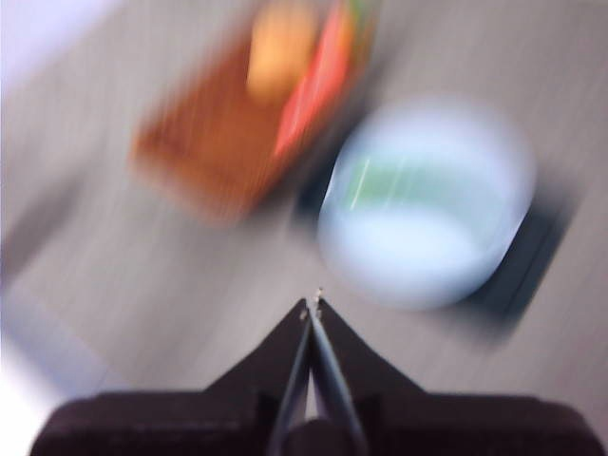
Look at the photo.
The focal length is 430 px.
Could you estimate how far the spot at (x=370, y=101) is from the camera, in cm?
57.4 cm.
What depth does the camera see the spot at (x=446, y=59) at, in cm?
58.0 cm.
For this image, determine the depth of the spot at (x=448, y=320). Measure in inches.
16.1 in.
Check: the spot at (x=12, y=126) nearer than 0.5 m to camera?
No.
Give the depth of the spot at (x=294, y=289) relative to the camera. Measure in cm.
45.7 cm.
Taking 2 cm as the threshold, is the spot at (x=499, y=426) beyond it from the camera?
Yes.
